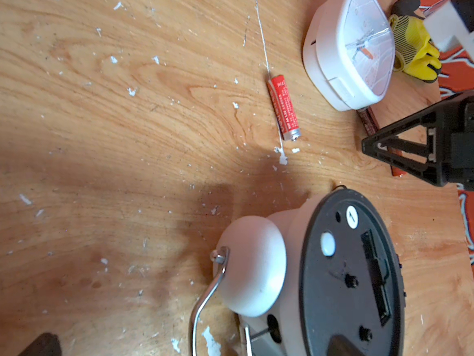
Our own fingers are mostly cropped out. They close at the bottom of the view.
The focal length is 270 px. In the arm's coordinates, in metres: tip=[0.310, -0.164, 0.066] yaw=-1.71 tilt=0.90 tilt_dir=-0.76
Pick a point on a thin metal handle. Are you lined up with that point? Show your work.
Thin metal handle: pixel (218, 255)
Spot straight below the gripper: (139, 323)
Offset right in the picture: about 0.029 m
Offset up in the picture: about 0.030 m
Picture right, in the arm's axes = (cos(yaw), sin(yaw)) = (cos(-1.71), sin(-1.71)) = (-0.139, -0.990)
Picture up, in the arm's axes = (-sin(yaw), cos(yaw)) = (0.990, -0.139)
Move = offset right * picture right + offset up * picture up = 0.029 * (-0.139, -0.990) + 0.030 * (0.990, -0.139) = (0.026, -0.033) m
Goal = tip + move = (0.310, -0.164) + (0.026, -0.033) = (0.336, -0.197) m
Length of the move = sqrt(0.026^2 + (-0.033)^2) = 0.042 m
Lined up (within 0.02 m)? 0.042 >= 0.02, so no
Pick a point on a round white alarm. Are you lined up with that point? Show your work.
Round white alarm: pixel (349, 42)
Spot straight below the gripper: (139, 323)
Offset right in the picture: about 0.177 m
Offset up in the picture: about 0.212 m
Picture right, in the arm's axes = (cos(yaw), sin(yaw)) = (cos(-1.71), sin(-1.71)) = (-0.139, -0.990)
Picture up, in the arm's axes = (-sin(yaw), cos(yaw)) = (0.990, -0.139)
Move = offset right * picture right + offset up * picture up = 0.177 * (-0.139, -0.990) + 0.212 * (0.990, -0.139) = (0.185, -0.205) m
Goal = tip + move = (0.310, -0.164) + (0.185, -0.205) = (0.495, -0.369) m
Length of the move = sqrt(0.185^2 + (-0.205)^2) = 0.276 m
Lined up (within 0.02 m)? 0.276 >= 0.02, so no
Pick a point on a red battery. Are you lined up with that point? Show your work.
Red battery: pixel (278, 90)
Spot straight below the gripper: (139, 323)
Offset right in the picture: about 0.102 m
Offset up in the picture: about 0.150 m
Picture right, in the arm's axes = (cos(yaw), sin(yaw)) = (cos(-1.71), sin(-1.71)) = (-0.139, -0.990)
Picture up, in the arm's axes = (-sin(yaw), cos(yaw)) = (0.990, -0.139)
Move = offset right * picture right + offset up * picture up = 0.102 * (-0.139, -0.990) + 0.150 * (0.990, -0.139) = (0.134, -0.122) m
Goal = tip + move = (0.310, -0.164) + (0.134, -0.122) = (0.444, -0.286) m
Length of the move = sqrt(0.134^2 + (-0.122)^2) = 0.181 m
Lined up (within 0.02 m)? 0.181 >= 0.02, so no
